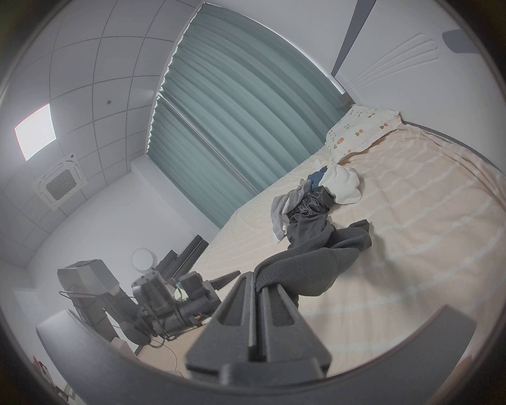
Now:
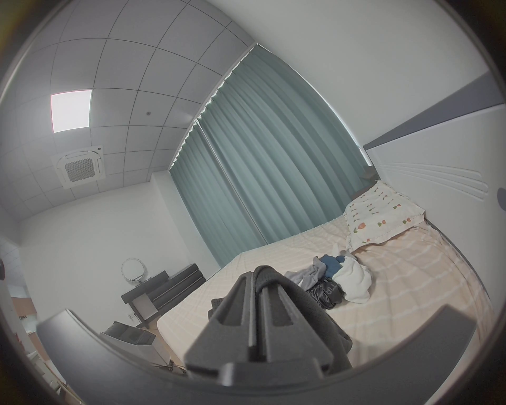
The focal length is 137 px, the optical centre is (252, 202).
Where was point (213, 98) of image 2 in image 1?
[170, 66]
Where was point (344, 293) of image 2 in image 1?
[334, 197]
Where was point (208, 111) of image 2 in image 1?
[168, 81]
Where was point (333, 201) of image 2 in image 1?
[314, 137]
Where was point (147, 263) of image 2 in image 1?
[153, 249]
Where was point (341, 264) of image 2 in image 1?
[324, 173]
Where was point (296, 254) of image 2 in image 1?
[285, 189]
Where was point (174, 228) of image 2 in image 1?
[168, 208]
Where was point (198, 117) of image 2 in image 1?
[160, 89]
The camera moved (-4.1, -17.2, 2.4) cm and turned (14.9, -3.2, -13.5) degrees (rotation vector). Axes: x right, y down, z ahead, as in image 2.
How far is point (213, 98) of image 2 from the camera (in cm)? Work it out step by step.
In image 1: (170, 66)
Lens distortion: too large to triangulate
Depth ≈ 195.0 cm
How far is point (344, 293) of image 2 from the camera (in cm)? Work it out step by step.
In image 1: (334, 197)
Lens distortion: too large to triangulate
Depth ≈ 38.9 cm
